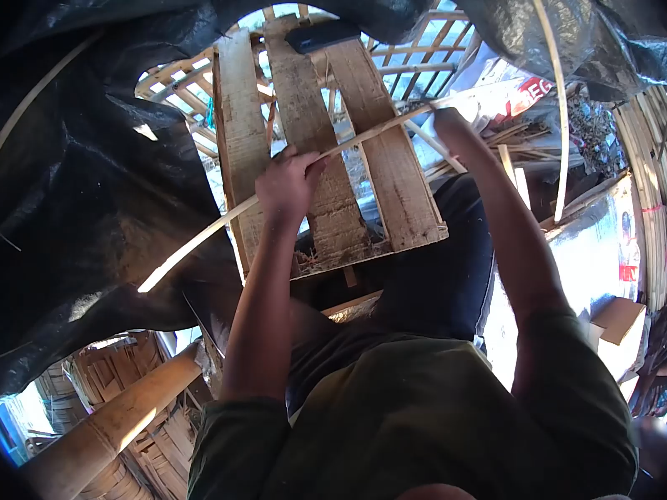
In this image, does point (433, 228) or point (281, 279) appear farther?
point (433, 228)

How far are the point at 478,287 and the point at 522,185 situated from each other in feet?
1.088

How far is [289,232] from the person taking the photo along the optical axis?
35.0 centimetres

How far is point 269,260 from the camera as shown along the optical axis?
0.332 m

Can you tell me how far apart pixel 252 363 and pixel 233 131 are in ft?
1.262

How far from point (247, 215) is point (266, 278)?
13.0 cm

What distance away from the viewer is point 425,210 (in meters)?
0.399

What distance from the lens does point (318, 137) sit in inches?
16.18

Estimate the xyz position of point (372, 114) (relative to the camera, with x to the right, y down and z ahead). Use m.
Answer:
(0.070, -0.245, 0.412)

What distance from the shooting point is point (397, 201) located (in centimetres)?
40.2

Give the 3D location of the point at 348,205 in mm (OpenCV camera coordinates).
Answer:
(24, -70, 404)

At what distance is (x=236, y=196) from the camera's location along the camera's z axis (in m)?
0.398

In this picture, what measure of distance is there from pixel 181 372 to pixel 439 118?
748 mm

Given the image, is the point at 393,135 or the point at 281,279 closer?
the point at 281,279

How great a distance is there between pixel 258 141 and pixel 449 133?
32.5 cm

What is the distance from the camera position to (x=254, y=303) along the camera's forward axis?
30.9cm

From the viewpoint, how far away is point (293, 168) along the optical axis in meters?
0.338

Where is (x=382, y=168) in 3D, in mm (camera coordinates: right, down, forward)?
(82, -136, 407)

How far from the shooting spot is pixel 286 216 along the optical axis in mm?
347

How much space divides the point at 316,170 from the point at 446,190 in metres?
0.347
